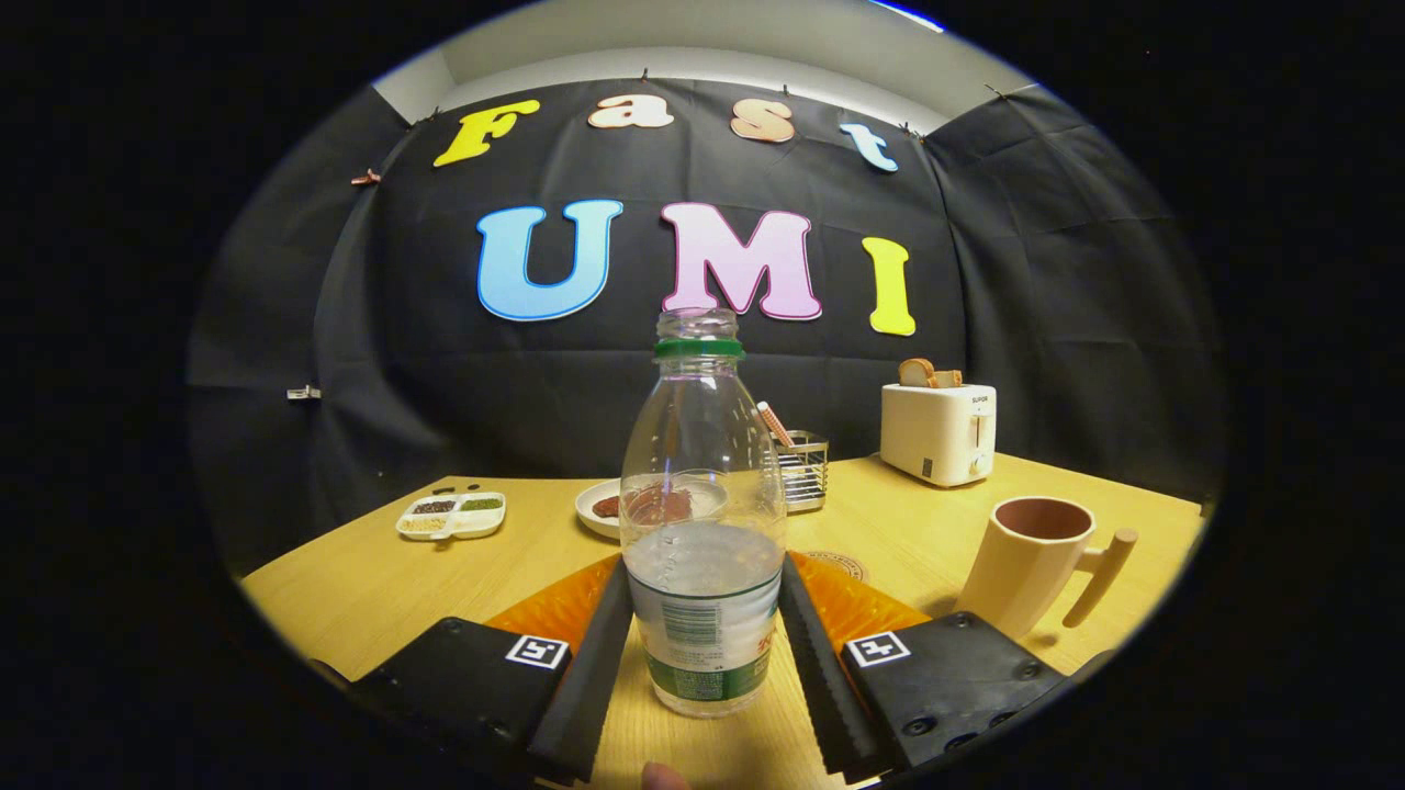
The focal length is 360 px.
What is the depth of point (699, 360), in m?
0.111
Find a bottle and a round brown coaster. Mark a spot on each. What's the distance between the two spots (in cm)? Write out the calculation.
Bottle: at (699, 481), depth ≈ 10.5 cm
Round brown coaster: at (846, 561), depth ≈ 28.1 cm
Offset in the image plane ≈ 18.1 cm
Depth offset = 28.1 − 10.5 = 17.6 cm
Total distance = √(offset in the image plane² + depth offset²) = √(18.1² + 17.6²) = 25.2 cm
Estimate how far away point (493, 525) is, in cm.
33.6
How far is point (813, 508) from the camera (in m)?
0.402
